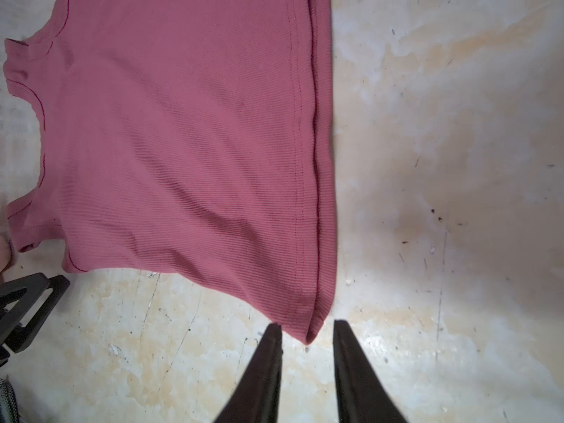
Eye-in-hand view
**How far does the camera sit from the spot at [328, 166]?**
6.2in

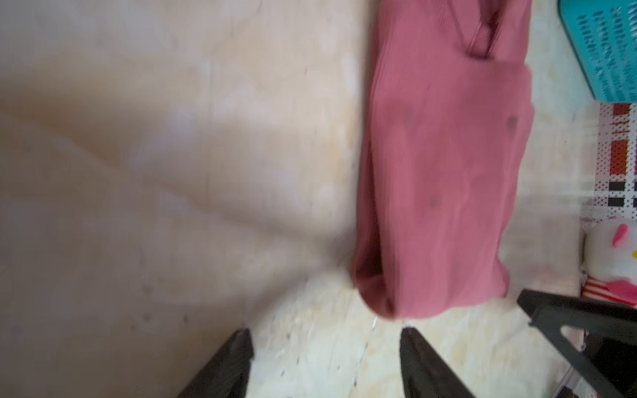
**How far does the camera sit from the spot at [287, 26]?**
4.0in

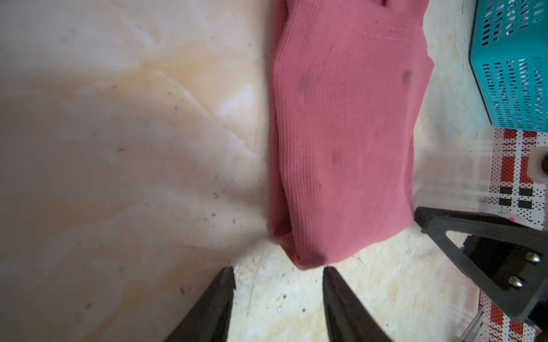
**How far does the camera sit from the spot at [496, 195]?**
21.8in

